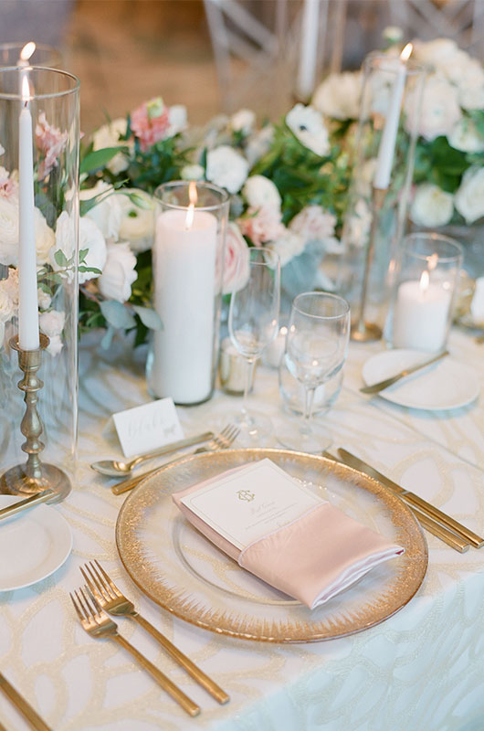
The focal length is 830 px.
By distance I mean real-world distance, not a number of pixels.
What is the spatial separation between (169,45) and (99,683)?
605cm

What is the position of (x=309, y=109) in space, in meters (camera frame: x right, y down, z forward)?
(0.13, -0.49, 1.59)

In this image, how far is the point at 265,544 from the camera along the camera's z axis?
2.99ft

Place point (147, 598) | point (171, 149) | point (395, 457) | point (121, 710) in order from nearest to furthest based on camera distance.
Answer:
point (121, 710)
point (147, 598)
point (395, 457)
point (171, 149)

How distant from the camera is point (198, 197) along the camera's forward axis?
4.22ft

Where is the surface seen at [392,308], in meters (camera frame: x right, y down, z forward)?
(0.27, -0.10, 1.52)

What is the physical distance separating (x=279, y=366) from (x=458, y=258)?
0.41 meters

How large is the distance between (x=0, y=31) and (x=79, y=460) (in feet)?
11.2

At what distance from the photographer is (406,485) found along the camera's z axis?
3.67 ft

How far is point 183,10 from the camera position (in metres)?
6.64

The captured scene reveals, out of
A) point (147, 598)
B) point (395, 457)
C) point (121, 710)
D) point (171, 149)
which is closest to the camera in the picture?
point (121, 710)

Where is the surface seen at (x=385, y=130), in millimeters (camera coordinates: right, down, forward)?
(254, -415, 1462)

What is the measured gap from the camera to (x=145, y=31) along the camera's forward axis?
21.1 ft

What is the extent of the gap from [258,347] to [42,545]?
0.43 metres

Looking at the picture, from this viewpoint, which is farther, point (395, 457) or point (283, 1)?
point (283, 1)

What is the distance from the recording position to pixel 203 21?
656cm

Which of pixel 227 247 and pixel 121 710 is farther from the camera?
pixel 227 247

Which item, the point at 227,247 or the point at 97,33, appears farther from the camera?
the point at 97,33

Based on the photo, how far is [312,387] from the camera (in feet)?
3.86

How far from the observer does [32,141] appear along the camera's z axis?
0.87 metres

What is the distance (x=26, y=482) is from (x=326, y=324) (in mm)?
438

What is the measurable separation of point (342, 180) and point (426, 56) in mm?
311

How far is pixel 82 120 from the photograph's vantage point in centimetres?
415
